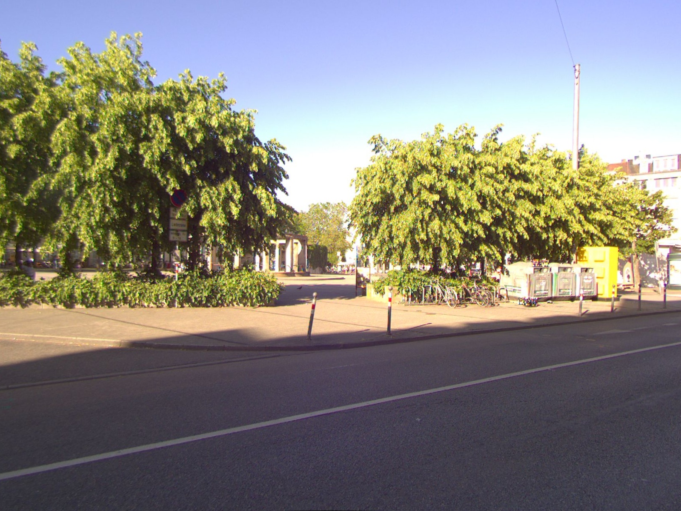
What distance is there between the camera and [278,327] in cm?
971

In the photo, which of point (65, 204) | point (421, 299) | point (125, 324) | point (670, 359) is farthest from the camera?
point (421, 299)

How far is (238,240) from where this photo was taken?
14.1m

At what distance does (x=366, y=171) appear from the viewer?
17.3m

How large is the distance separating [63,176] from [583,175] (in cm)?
2172

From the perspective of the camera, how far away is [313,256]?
72.2 meters

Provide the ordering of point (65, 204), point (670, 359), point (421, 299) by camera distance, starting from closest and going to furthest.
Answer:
1. point (670, 359)
2. point (65, 204)
3. point (421, 299)

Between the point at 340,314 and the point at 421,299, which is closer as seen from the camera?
the point at 340,314

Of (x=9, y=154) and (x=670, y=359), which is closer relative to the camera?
(x=670, y=359)

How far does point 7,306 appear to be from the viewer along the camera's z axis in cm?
1188

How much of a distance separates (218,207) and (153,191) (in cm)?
196

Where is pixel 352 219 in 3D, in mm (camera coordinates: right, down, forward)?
(497, -1521, 18253)

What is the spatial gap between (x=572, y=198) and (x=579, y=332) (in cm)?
1168

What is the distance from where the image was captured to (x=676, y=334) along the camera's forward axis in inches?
379

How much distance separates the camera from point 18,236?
1254 cm

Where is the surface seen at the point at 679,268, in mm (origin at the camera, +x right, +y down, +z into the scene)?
(25080, 890, 31514)

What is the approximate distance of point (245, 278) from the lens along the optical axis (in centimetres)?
1417

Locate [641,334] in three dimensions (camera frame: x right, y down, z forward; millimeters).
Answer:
(6714, 1698, 9485)

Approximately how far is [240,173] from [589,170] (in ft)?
58.7

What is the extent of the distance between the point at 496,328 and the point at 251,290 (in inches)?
298

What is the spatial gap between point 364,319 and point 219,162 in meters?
6.69

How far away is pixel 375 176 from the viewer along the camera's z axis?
16.4m

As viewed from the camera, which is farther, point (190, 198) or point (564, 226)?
point (564, 226)
